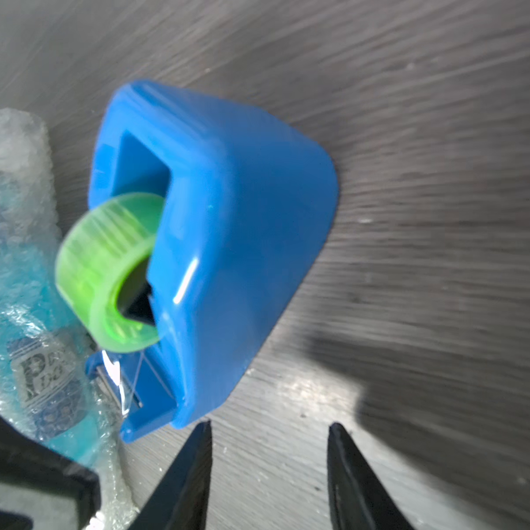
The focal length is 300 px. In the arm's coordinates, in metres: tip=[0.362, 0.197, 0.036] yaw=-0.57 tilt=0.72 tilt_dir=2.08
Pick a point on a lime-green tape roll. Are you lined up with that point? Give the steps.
Lime-green tape roll: at (108, 244)
Going straight down, the gripper lands at: (315, 401)
Gap right in the image ~ -0.026 m
Gap up in the image ~ 0.058 m
Image right, in the arm's axes = (cos(yaw), sin(yaw)) = (cos(-0.57), sin(-0.57)) = (0.842, -0.540)
Image up, in the arm's axes = (-sin(yaw), cos(yaw)) = (0.540, 0.842)
Move = gap right * image right + gap up * image up = -0.026 * (0.842, -0.540) + 0.058 * (0.540, 0.842) = (0.009, 0.063) m
Target = tip + move = (0.362, 0.197) + (0.009, 0.063) = (0.371, 0.260) m
Distance to move = sqrt(0.009**2 + 0.063**2) = 0.064 m
Lined up (within 0.02 m)? 0.064 >= 0.02, so no
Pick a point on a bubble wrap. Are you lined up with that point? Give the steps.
Bubble wrap: at (8, 319)
Going straight down, the gripper lands at: (315, 401)
Gap right in the image ~ -0.196 m
Gap up in the image ~ 0.004 m
Image right, in the arm's axes = (cos(yaw), sin(yaw)) = (cos(-0.57), sin(-0.57)) = (0.842, -0.540)
Image up, in the arm's axes = (-sin(yaw), cos(yaw)) = (0.540, 0.842)
Move = gap right * image right + gap up * image up = -0.196 * (0.842, -0.540) + 0.004 * (0.540, 0.842) = (-0.163, 0.109) m
Target = tip + move = (0.362, 0.197) + (-0.163, 0.109) = (0.199, 0.306) m
Distance to move = sqrt((-0.163)**2 + 0.109**2) = 0.196 m
Lined up (within 0.02 m)? 0.196 >= 0.02, so no
